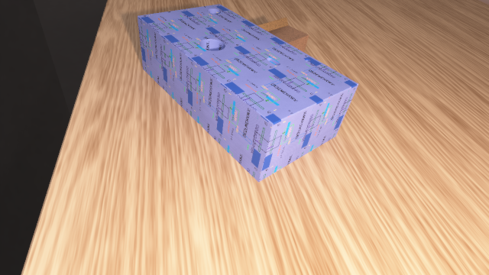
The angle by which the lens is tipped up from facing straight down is 49 deg.
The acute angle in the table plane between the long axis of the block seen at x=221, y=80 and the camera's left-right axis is 50 deg.
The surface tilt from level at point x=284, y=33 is 0 deg.
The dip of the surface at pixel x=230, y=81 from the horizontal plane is 0 deg.
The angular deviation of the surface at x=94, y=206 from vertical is 90 deg.
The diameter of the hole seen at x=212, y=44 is 2.6 centimetres.
